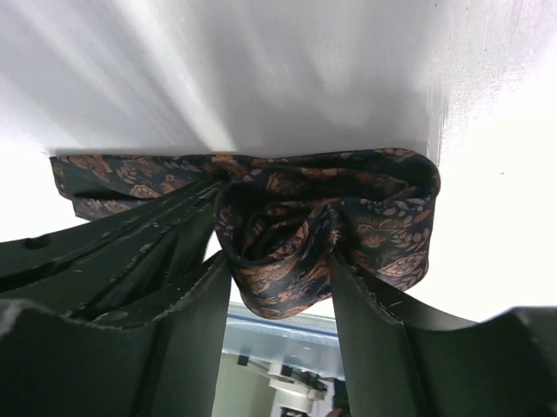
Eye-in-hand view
Q: Find the distance between the roll at 291,252 and the camera.
A: approx. 0.13 m
Q: Find the distance between the spot at 508,69 and the camera.
A: approx. 0.10 m
Q: Find the distance between the spot at 204,225 and the camera.
A: approx. 0.16 m
Q: Find the distance between the spot at 392,295 and the camera.
A: approx. 0.10 m
Q: Find the distance between the spot at 38,262 and the camera.
A: approx. 0.10 m
Q: Find the distance between the spot at 407,66 and the camera.
A: approx. 0.11 m
Q: Is the separation between the spot at 15,203 and the camera under 0.4 m?
A: yes
